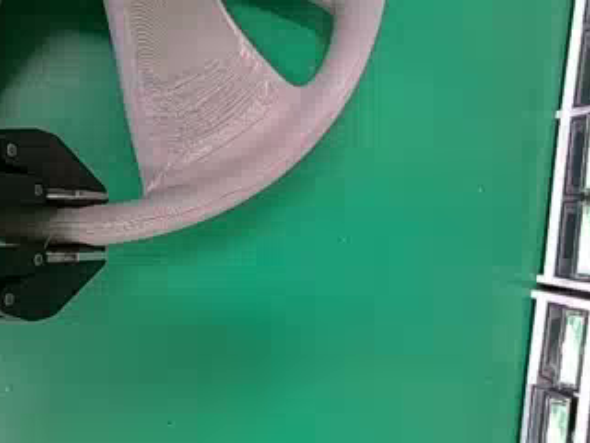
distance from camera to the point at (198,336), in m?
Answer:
Around 0.287 m
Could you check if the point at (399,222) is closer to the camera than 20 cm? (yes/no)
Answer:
No
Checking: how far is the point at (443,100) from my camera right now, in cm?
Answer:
Around 35.1 cm
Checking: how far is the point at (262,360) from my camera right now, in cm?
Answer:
Around 30.3 cm
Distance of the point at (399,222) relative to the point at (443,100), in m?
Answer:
Around 0.112 m
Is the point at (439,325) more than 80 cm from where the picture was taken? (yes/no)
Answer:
No
